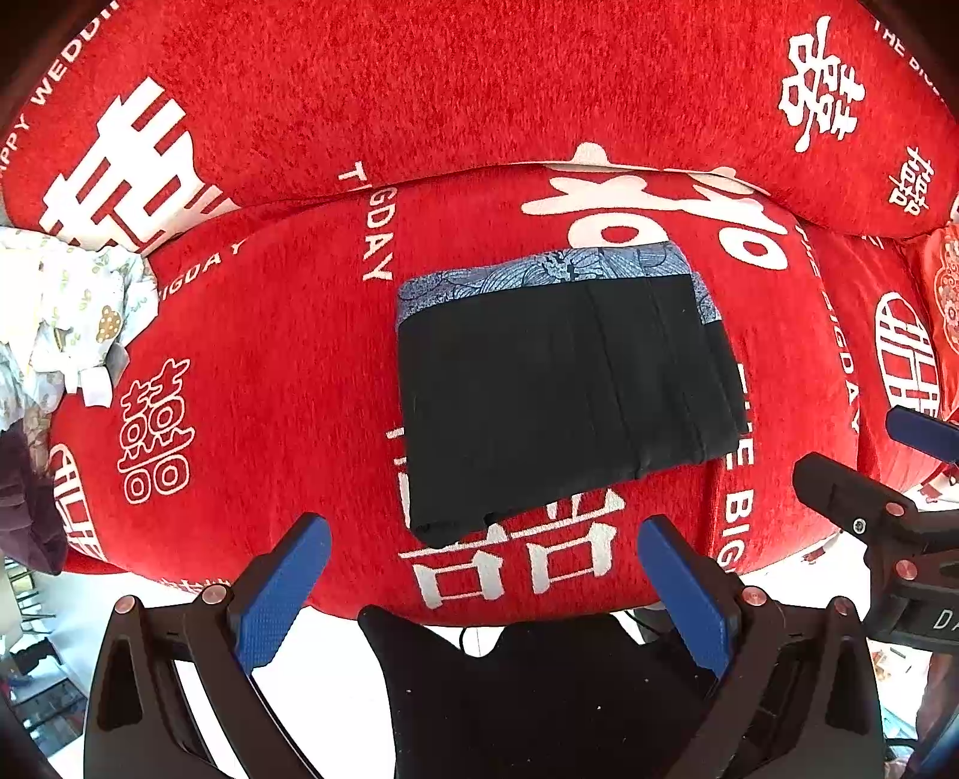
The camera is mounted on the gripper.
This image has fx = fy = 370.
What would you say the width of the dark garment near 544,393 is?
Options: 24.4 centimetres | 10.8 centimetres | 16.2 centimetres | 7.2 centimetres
16.2 centimetres
